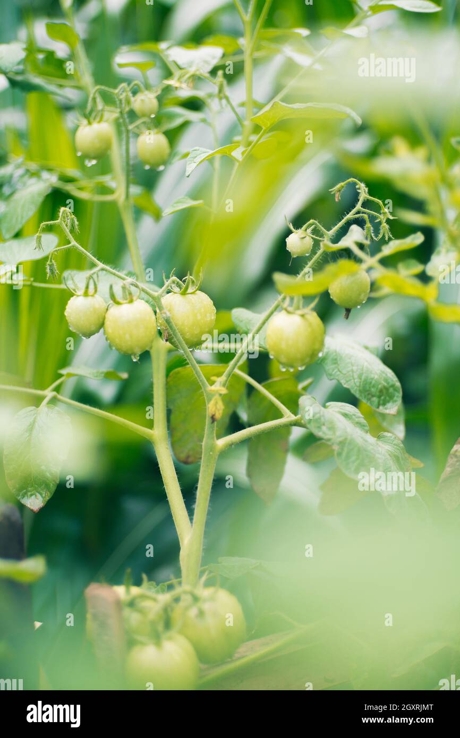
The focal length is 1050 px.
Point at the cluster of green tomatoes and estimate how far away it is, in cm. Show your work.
Pixel: (176, 635)
Endpoints: (89, 639), (243, 618)
Span in the image = sqrt((243 - 89)^2 + (639 - 618)^2) = 155 px
Actual span: about 8.4 cm
Distance from the camera = focal length * actual span / span in the image = 1050 * 8.4 / 155 = 56.9 cm
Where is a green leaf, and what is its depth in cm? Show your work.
Pixel: (271, 441)
Endpoints: (262, 499), (280, 378)
Span in the image = sqrt((280 - 262)^2 + (499 - 378)^2) = 122 px
Actual span: about 8.9 cm
Distance from the camera = focal length * actual span / span in the image = 1050 * 8.9 / 122 = 76.6 cm
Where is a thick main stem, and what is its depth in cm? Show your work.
Pixel: (200, 508)
Endpoints: (189, 586), (207, 414)
Span in the image = sqrt((207 - 189)^2 + (586 - 414)^2) = 173 px
Actual span: about 10.2 cm
Distance from the camera = focal length * actual span / span in the image = 1050 * 10.2 / 173 = 61.9 cm
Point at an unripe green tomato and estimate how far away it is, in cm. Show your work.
Pixel: (212, 624)
Endpoints: (185, 599), (231, 655)
Span in the image = sqrt((231 - 185)^2 + (655 - 599)^2) = 72 px
Actual span: about 4.0 cm
Distance from the camera = focal length * actual span / span in the image = 1050 * 4.0 / 72 = 58.3 cm
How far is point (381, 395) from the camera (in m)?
0.670
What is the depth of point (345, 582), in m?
0.649
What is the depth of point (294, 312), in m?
0.569
